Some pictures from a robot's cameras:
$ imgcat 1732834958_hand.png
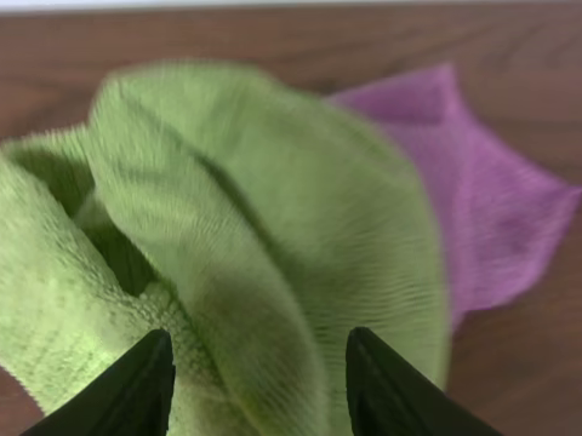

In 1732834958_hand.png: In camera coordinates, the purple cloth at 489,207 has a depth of 0.205 meters.
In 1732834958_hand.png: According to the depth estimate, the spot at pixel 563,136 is 0.236 meters from the camera.
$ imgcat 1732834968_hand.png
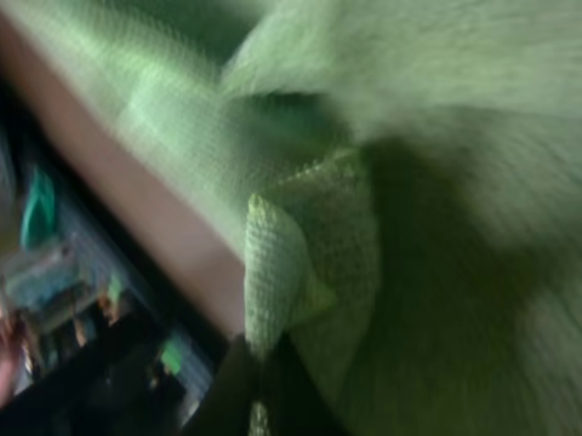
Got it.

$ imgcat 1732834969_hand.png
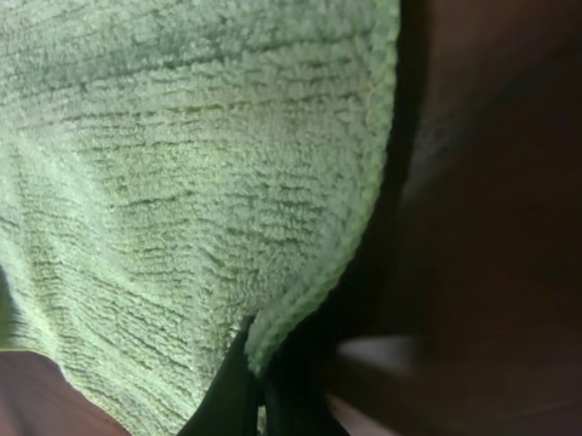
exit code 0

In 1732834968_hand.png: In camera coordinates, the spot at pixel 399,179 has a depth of 0.118 meters.
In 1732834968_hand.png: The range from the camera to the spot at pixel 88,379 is 0.229 meters.
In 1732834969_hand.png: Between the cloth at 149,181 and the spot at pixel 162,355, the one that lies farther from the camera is the spot at pixel 162,355.
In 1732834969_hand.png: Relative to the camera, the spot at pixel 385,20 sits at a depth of 0.057 meters.
